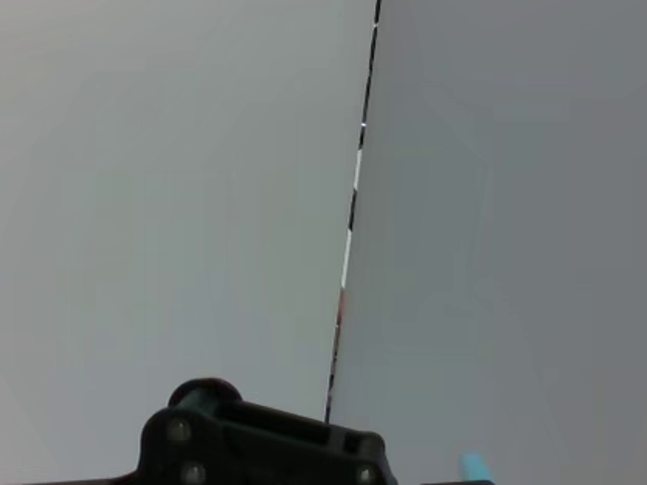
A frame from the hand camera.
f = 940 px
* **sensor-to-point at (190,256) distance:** 78.6 cm.
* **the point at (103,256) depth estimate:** 75.0 cm.
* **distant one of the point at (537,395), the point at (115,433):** The point at (115,433).
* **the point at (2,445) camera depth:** 72.0 cm.
